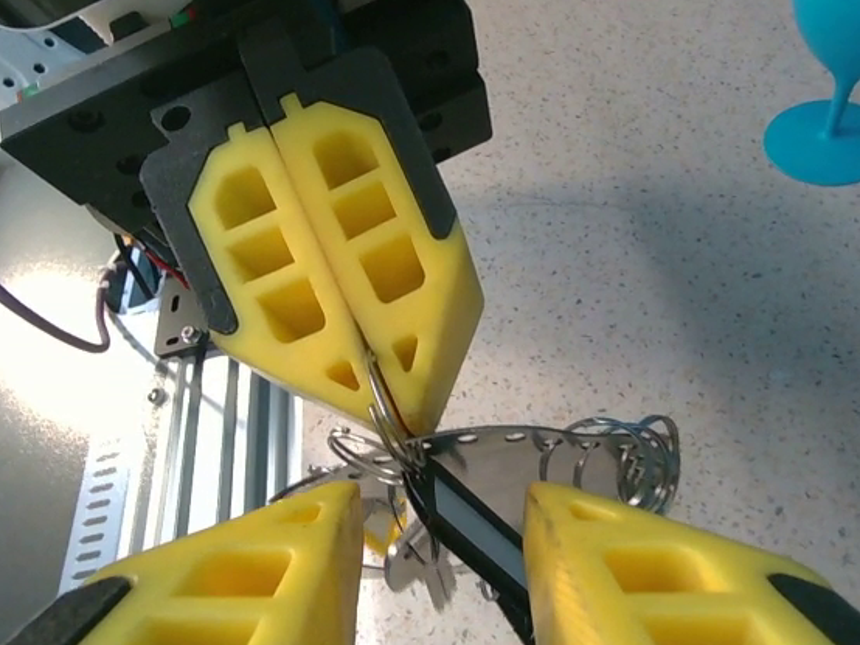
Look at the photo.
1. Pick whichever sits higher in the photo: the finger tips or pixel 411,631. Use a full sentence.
The finger tips are higher in the photo.
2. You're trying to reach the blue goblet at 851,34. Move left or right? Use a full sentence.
From the hand's current position, the blue goblet at 851,34 is to the right.
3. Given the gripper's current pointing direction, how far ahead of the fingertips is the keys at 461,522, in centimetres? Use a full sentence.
The approach-axis offset between the TCP and the keys at 461,522 is 0.7 cm.
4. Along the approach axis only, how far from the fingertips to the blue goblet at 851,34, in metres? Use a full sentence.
In the pointing direction, the distance still to close between the jaws and the blue goblet at 851,34 is 0.256 m.
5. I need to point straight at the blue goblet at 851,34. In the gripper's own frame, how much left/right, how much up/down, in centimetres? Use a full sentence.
The sideways and vertical offset from the gripper's axis to the blue goblet at 851,34 is 20.5 cm to the right and 5.3 cm up.
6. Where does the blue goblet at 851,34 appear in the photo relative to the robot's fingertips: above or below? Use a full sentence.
In the photo, the blue goblet at 851,34 is above the robot's fingertips.
